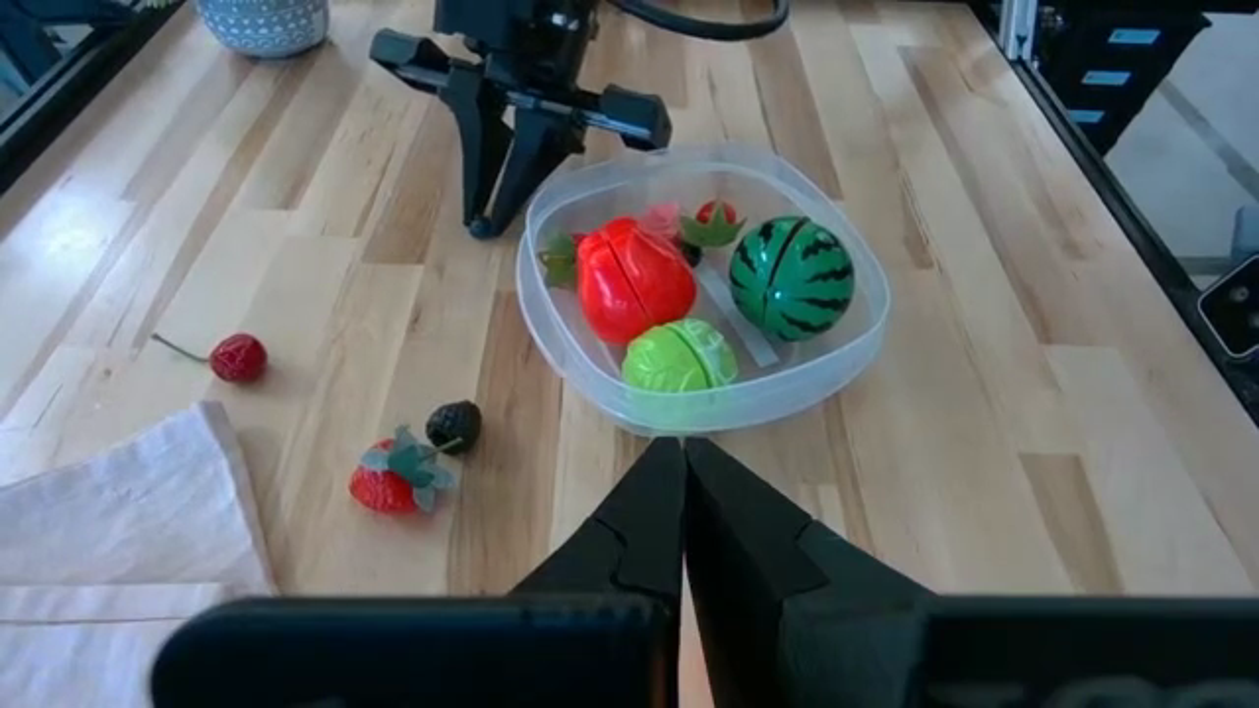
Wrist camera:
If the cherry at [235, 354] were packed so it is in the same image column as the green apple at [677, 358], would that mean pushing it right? Yes
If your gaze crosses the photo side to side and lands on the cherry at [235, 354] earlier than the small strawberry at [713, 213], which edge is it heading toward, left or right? Right
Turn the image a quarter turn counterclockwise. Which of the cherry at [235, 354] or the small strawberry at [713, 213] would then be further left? The small strawberry
